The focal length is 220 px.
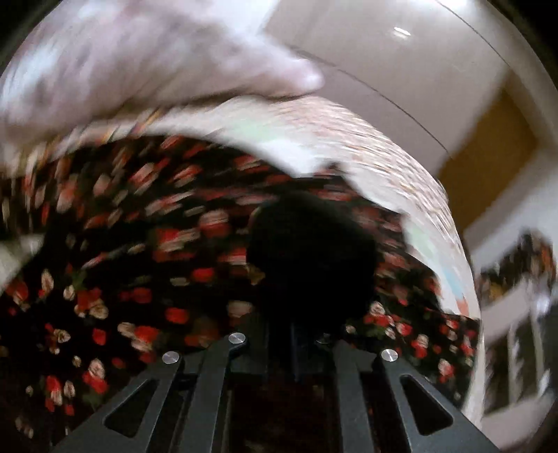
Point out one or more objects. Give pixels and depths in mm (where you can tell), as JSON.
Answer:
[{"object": "garment", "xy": [310, 254], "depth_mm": 78}, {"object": "spread floral cloth", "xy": [115, 279]}]

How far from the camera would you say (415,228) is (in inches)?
15.79

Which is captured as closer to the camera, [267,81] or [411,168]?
[267,81]

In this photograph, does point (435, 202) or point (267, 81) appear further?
point (435, 202)

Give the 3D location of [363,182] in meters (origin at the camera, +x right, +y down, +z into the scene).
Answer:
(0.182, -0.118, 0.404)

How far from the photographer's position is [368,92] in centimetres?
135.7

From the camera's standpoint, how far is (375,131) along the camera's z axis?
3.079ft

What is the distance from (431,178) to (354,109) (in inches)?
39.36

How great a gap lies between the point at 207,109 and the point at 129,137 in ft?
0.602

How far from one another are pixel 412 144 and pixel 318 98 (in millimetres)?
1142

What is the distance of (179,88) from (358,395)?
500 millimetres

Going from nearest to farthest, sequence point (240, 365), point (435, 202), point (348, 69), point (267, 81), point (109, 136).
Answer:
1. point (240, 365)
2. point (109, 136)
3. point (267, 81)
4. point (435, 202)
5. point (348, 69)

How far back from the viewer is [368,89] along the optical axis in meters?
1.337

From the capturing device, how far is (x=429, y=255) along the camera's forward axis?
358 mm

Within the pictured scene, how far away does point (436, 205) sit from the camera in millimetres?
651

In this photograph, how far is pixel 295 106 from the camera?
0.636m

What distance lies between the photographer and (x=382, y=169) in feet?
1.836

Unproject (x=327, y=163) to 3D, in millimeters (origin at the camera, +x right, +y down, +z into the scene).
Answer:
(100, -144, 381)
